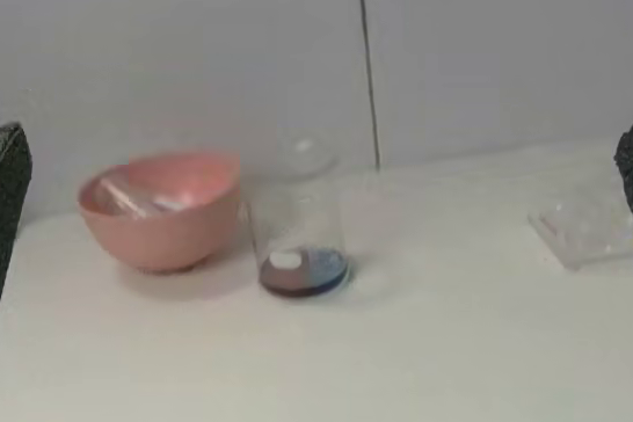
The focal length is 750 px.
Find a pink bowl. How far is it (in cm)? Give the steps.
Pixel: (160, 220)
Opposite edges: (87, 226), (243, 200)
Apparent span = √((243 - 87)² + (226 - 200)²) = 158 px
Actual span ≈ 13.3 cm
Depth = focal length · actual span / apparent span = 750 · 13.3 / 158 = 63.1 cm
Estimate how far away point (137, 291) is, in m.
0.640
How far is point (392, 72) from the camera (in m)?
0.771
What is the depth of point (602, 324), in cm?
50.8
